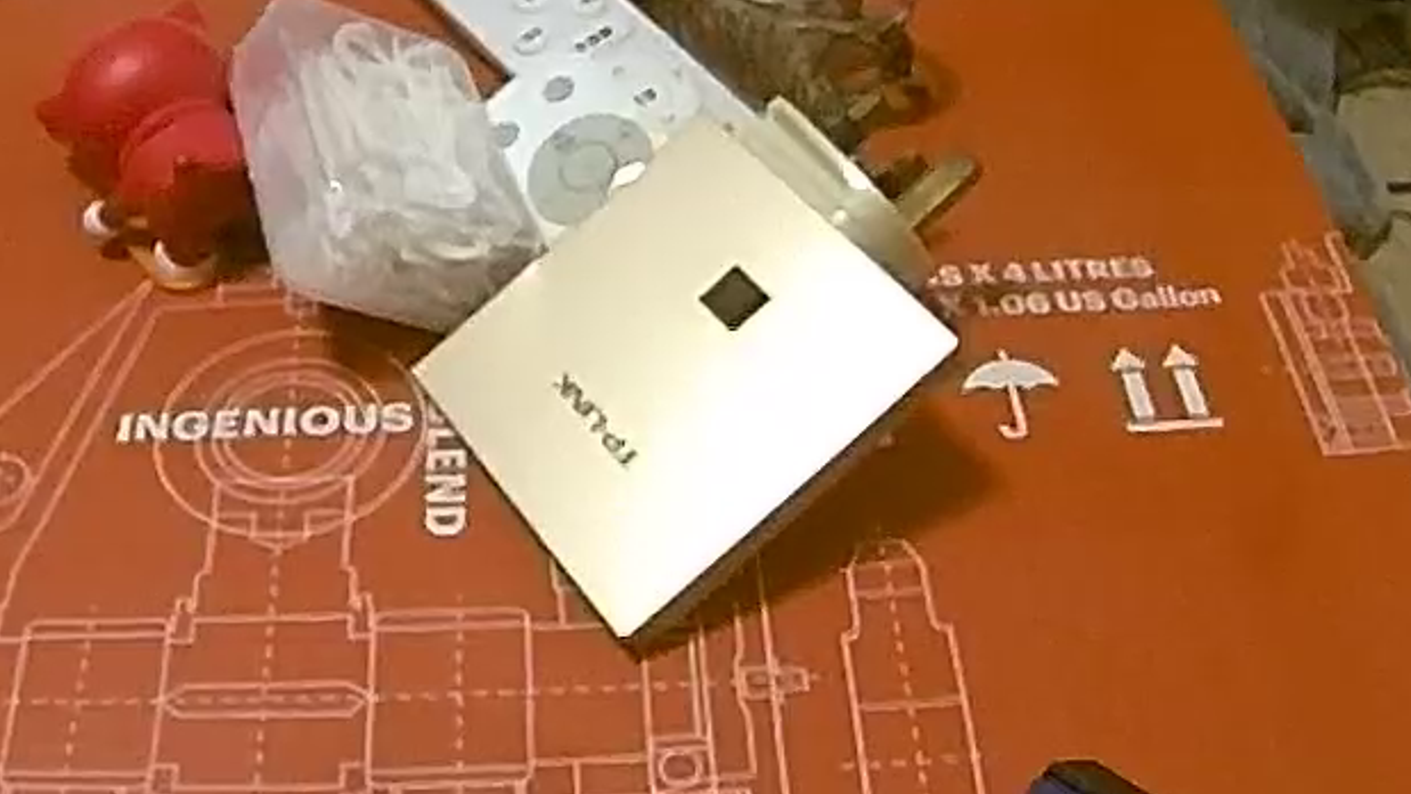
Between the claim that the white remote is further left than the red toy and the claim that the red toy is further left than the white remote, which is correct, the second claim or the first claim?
The second claim.

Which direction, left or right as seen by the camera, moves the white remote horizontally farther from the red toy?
Right.

